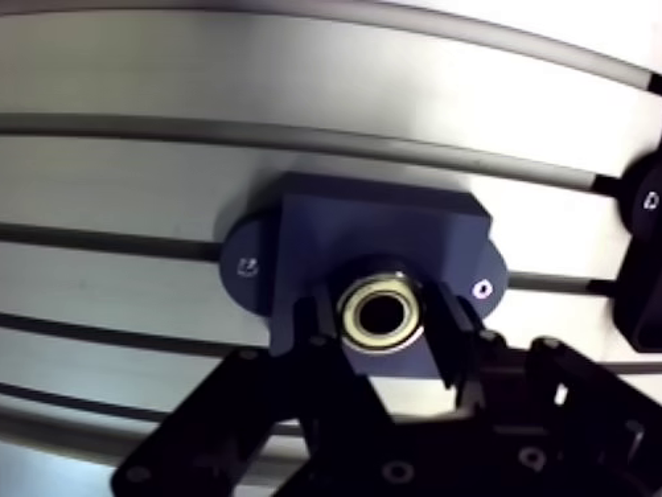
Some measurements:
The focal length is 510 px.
Question: I need the depth offset of the spot at pixel (176, 36) relative to the spot at pixel (522, 463), please. Measure in mm. Roughly is fine.
Answer: Roughly 81 millimeters farther from the camera.

Question: What's the depth to the spot at pixel (204, 194) (mm)? Roughly is fine.
Answer: Somewhere near 191 millimeters.

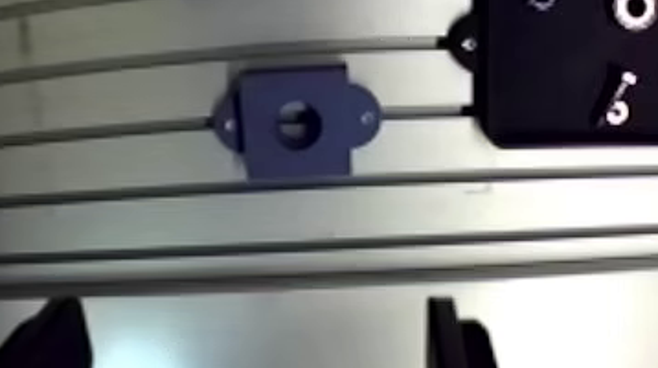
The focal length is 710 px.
Question: What's the depth to the spot at pixel (447, 240) (mm)? Roughly is fine.
Answer: Somewhere near 539 millimeters.

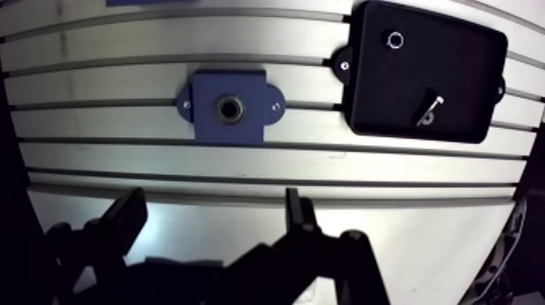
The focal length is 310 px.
Question: What's the depth to the spot at pixel (272, 212) (mm)? Roughly is fine.
Answer: Somewhere near 392 millimeters.

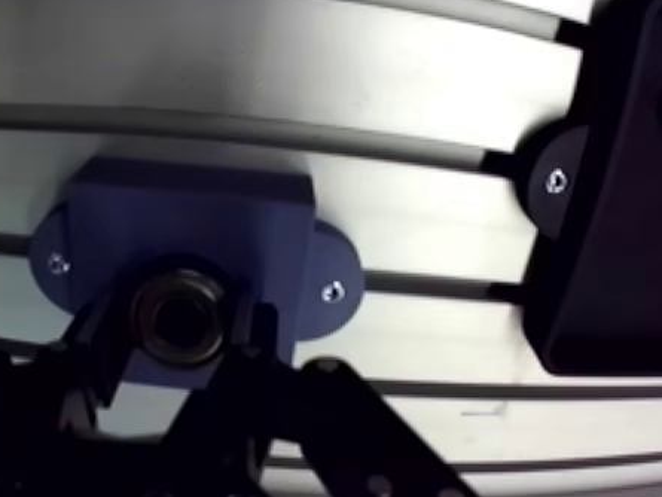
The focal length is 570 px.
Question: What's the depth to the spot at pixel (426, 281) (mm)? Roughly is fine.
Answer: Somewhere near 217 millimeters.

